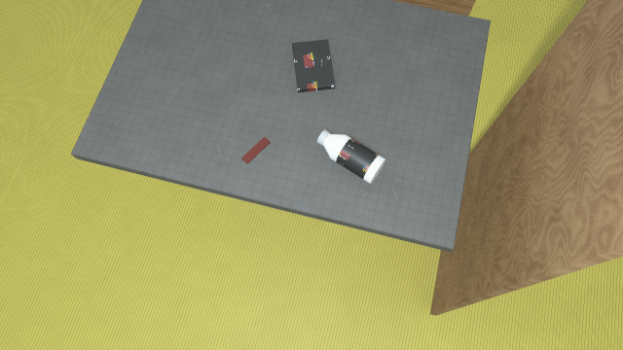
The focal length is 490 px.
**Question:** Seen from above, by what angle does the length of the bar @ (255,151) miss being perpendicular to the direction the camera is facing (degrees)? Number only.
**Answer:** 47

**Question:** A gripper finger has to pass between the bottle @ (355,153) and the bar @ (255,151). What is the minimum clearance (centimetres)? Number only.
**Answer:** 9.6

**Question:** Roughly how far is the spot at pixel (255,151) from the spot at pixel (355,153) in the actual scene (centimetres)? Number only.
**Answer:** 20.3

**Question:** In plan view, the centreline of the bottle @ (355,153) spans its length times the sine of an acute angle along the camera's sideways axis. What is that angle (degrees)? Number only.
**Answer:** 54

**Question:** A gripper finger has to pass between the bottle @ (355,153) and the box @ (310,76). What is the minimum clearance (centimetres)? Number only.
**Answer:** 10.7

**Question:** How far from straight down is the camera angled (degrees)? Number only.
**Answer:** 20

